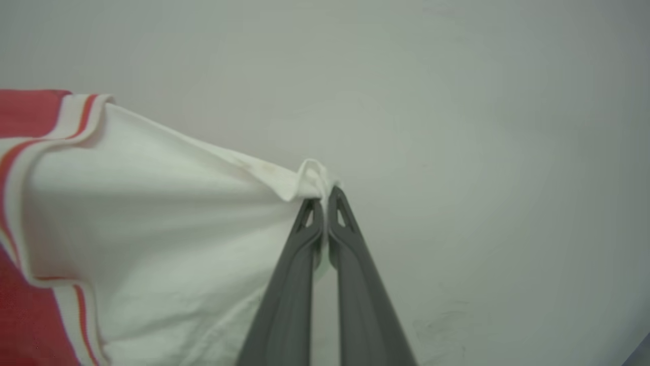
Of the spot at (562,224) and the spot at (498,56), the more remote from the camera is the spot at (562,224).
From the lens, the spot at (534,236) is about 0.39 metres away.
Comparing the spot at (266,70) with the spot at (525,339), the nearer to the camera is the spot at (266,70).
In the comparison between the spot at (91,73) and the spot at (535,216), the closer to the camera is the spot at (91,73).
